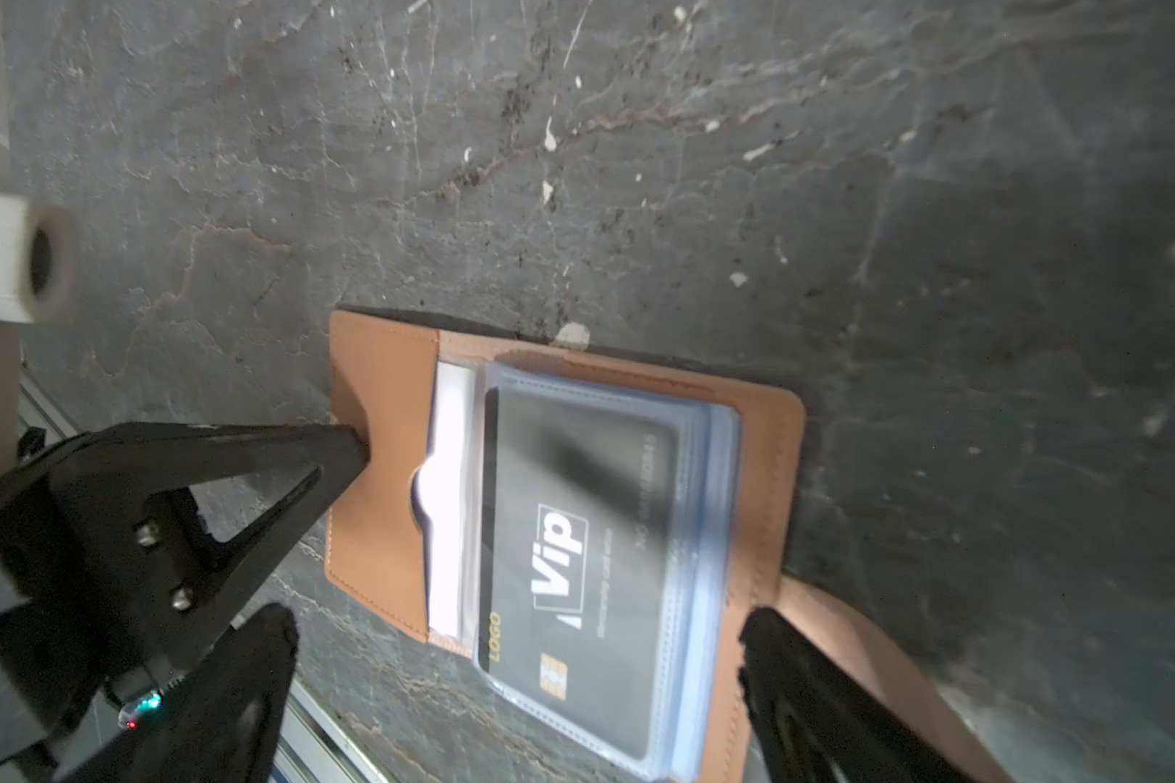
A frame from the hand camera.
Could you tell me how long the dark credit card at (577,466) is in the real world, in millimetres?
Probably 87 millimetres.

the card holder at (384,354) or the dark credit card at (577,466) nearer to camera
The dark credit card is nearer the lens.

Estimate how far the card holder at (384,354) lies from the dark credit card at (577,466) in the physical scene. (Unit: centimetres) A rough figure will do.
It's about 8 centimetres.

